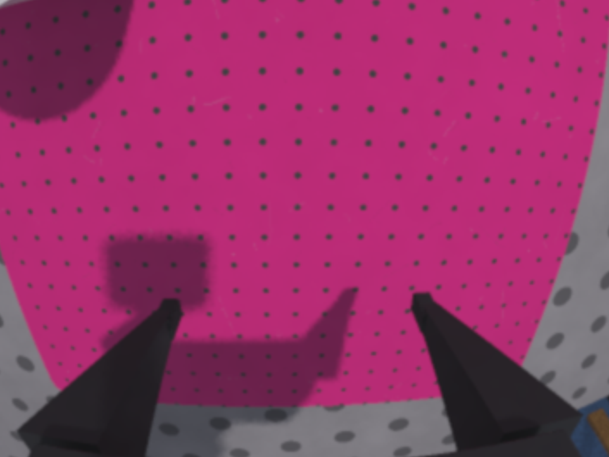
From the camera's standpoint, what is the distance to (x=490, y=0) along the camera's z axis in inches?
6.03

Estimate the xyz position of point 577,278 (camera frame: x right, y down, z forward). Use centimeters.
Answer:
(17.2, 3.1, 22.3)

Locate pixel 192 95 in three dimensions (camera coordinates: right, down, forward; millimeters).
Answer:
(-48, -57, 167)

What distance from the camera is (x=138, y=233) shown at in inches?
7.64

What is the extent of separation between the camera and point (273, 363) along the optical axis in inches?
9.25

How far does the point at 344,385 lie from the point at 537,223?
0.150 metres

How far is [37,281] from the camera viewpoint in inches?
8.00

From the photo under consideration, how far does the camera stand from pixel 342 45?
0.162 meters

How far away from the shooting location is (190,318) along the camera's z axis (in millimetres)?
218

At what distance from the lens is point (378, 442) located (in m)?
0.279

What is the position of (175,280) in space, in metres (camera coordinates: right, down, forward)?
(-0.067, 0.027, 0.207)

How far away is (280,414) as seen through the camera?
0.845 ft

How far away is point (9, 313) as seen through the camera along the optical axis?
0.213m

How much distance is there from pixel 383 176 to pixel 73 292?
177 mm

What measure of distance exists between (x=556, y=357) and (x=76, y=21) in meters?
0.353
